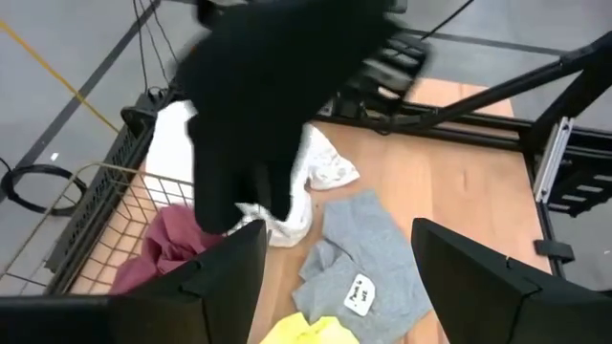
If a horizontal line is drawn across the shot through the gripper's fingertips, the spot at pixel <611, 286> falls below it.
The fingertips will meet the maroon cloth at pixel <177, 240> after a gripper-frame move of 18.2cm to the left, 16.3cm down and 25.3cm forward.
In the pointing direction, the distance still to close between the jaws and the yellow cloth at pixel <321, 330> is 22.0cm.
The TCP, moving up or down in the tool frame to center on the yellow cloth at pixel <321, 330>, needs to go 28.0cm down.
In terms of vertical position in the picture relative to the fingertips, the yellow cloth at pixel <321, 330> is further down.
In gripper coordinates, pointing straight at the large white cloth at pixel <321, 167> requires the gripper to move down.
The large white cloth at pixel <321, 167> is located 44.4cm from the end effector's fingertips.
